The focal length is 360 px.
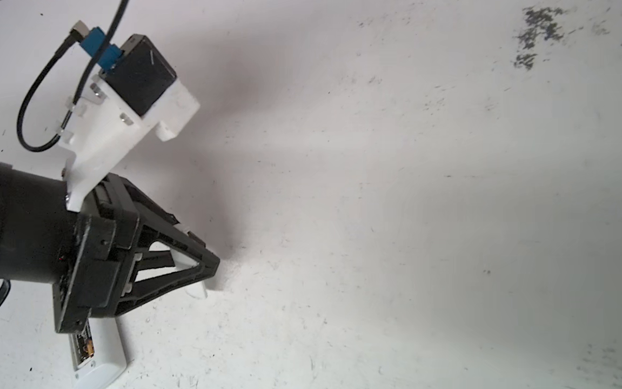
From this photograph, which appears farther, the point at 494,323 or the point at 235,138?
the point at 235,138

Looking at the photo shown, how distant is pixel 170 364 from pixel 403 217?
0.680ft

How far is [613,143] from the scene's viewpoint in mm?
244

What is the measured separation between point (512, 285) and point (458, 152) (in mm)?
88

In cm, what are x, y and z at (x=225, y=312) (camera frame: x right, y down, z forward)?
(-6.8, 8.7, 27.3)

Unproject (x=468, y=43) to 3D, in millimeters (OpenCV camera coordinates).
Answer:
(111, -101, 297)

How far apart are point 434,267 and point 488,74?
5.28 inches

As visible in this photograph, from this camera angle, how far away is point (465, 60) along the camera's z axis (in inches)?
11.52

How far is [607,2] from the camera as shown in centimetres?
27.8

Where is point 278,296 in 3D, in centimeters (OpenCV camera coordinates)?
(-2.5, 7.2, 26.5)

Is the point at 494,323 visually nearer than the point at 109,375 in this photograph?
Yes

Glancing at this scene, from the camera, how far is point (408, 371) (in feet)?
0.737

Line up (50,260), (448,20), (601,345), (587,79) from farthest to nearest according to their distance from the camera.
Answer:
(448,20) > (587,79) > (601,345) > (50,260)

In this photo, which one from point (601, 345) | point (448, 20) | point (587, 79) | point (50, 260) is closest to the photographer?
point (50, 260)

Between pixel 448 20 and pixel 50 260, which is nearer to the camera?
pixel 50 260

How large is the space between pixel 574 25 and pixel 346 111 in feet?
0.499

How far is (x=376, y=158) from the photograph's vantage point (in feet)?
0.933

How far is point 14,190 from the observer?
0.558ft

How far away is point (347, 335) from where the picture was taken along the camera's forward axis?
0.242 meters

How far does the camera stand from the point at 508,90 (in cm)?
27.5

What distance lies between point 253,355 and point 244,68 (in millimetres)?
250

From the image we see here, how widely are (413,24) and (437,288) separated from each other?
0.198 meters

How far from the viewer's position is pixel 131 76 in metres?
0.192
